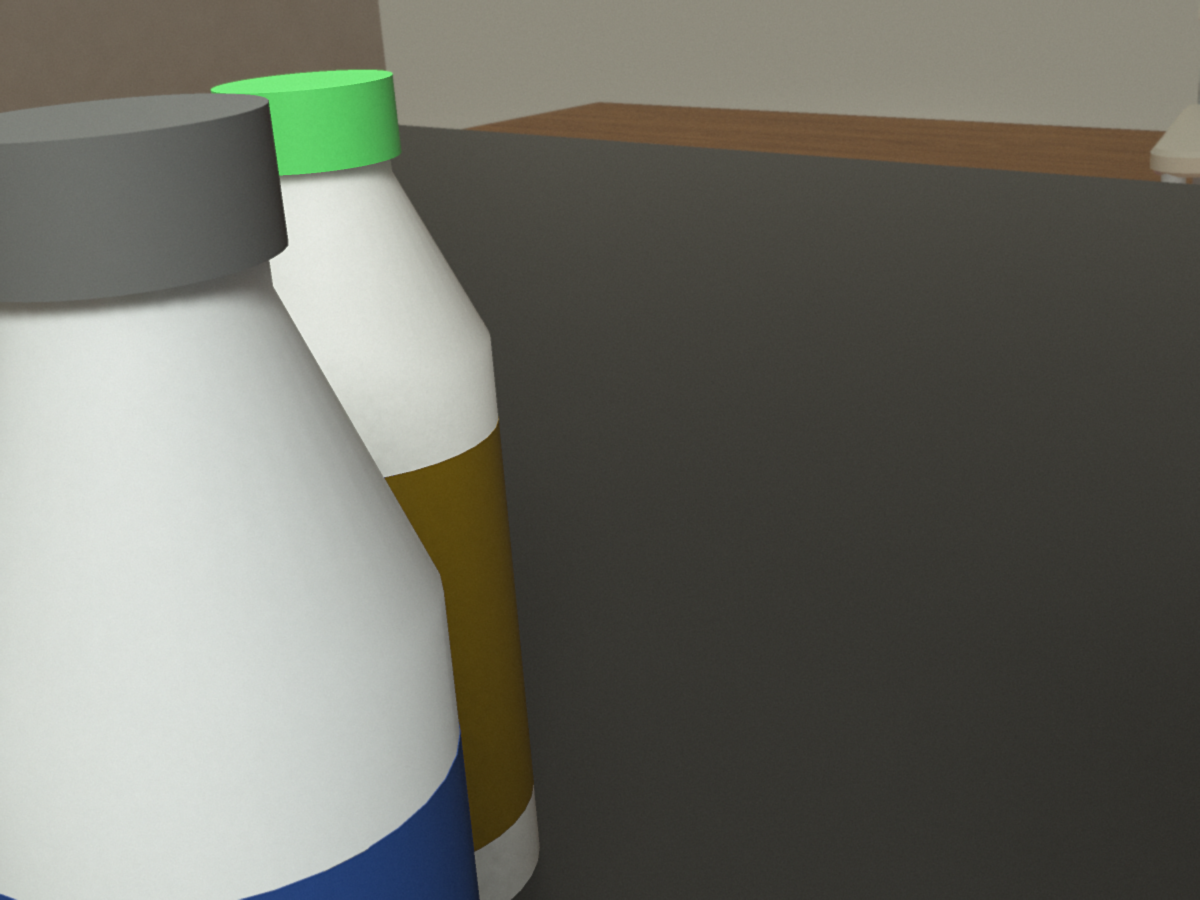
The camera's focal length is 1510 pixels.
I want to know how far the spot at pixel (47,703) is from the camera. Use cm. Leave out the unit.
12.7
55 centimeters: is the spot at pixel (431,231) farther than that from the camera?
yes
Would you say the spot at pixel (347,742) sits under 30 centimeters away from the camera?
yes
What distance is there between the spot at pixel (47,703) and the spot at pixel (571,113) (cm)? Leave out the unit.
603.8
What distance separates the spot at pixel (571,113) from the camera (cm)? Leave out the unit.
600.9
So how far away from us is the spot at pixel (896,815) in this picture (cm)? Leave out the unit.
30.6
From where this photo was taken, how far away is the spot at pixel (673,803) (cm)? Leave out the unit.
31.5
